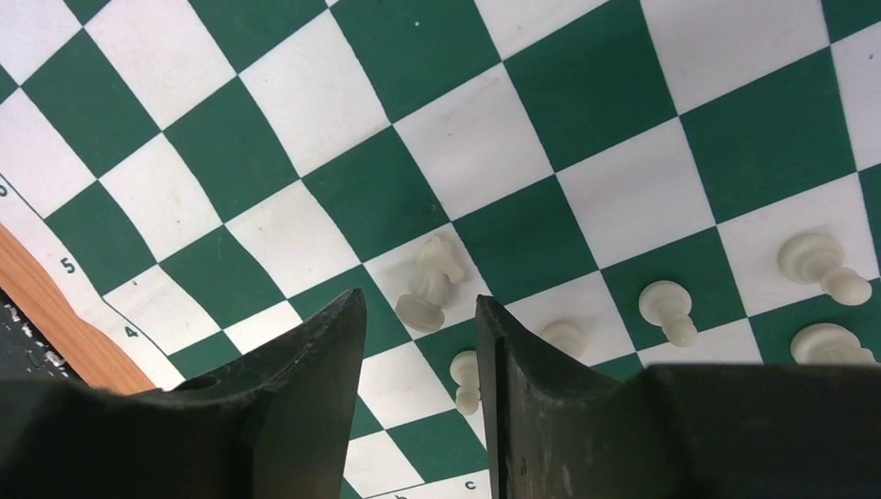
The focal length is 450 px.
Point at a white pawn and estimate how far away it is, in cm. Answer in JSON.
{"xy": [811, 252], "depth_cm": 13.4}
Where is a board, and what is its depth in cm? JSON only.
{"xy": [248, 142], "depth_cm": 14.8}
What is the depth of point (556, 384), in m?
0.07
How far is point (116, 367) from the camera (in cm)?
21.1
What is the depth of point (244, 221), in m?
0.16
